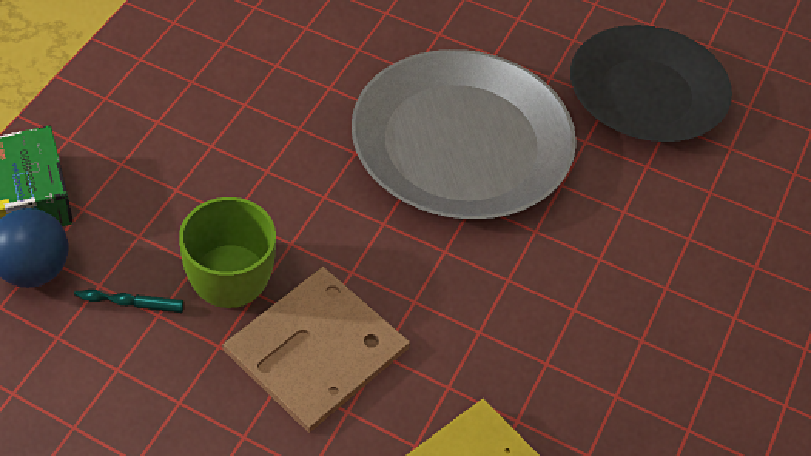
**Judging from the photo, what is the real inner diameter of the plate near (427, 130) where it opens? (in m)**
0.199 m

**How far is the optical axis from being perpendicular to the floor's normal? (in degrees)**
53°

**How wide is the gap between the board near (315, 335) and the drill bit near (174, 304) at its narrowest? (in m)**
0.049 m

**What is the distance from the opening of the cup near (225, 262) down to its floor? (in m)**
0.057 m

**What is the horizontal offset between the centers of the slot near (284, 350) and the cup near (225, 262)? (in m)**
0.093 m

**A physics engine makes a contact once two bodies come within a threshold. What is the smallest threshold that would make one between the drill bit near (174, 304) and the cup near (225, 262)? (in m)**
0.013 m

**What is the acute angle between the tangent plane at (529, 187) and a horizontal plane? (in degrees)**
27°

